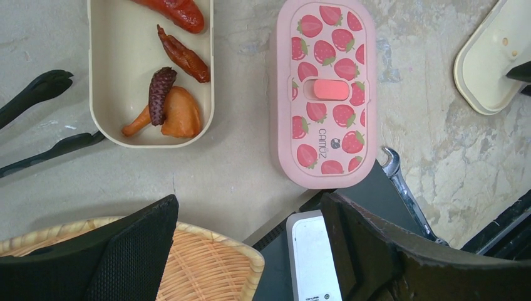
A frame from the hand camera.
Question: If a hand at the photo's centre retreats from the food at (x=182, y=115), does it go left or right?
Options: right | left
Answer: right

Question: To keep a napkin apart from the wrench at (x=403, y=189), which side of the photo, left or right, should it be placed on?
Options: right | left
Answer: left

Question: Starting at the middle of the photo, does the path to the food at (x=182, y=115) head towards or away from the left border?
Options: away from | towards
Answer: towards

